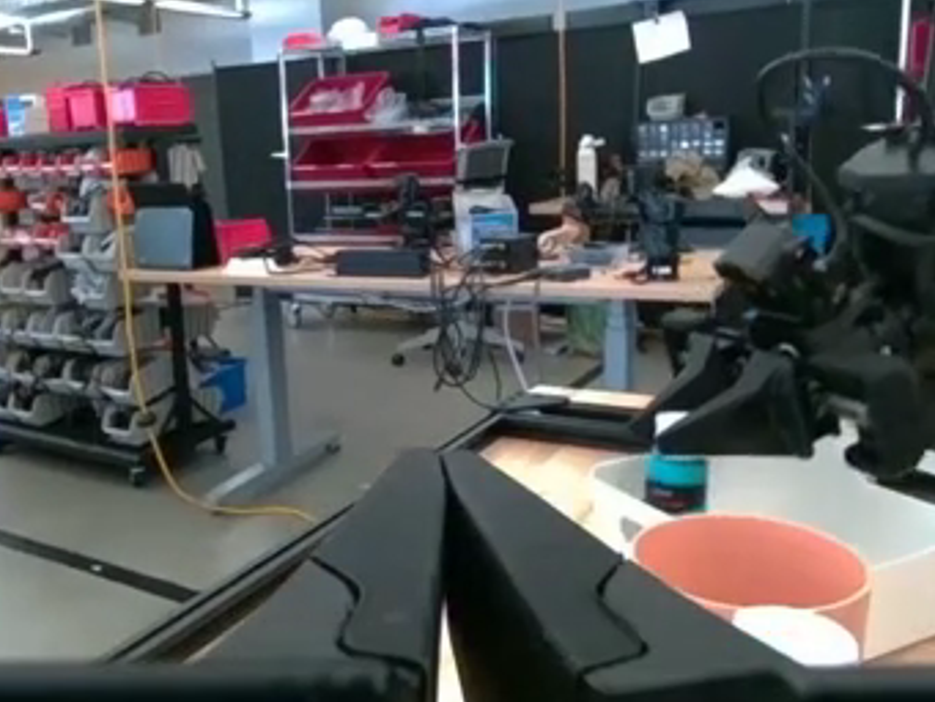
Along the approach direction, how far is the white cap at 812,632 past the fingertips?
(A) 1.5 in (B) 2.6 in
(B)
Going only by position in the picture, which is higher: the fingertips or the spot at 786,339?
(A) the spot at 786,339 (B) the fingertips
(A)
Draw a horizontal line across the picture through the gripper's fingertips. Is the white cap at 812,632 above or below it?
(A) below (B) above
(A)
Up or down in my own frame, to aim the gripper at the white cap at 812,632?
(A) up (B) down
(B)
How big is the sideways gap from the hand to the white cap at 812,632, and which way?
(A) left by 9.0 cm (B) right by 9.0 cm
(B)
